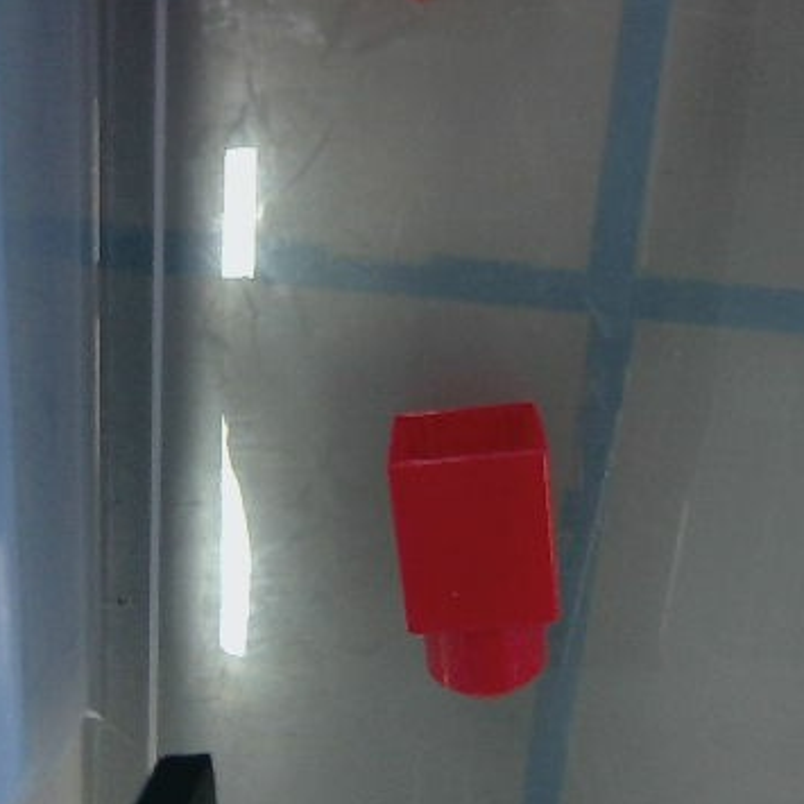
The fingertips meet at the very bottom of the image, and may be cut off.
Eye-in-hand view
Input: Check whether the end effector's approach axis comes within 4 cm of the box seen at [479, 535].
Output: yes
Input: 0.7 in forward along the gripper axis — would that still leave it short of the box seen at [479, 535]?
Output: yes
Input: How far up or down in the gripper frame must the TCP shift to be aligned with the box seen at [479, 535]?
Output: 2.6 cm up
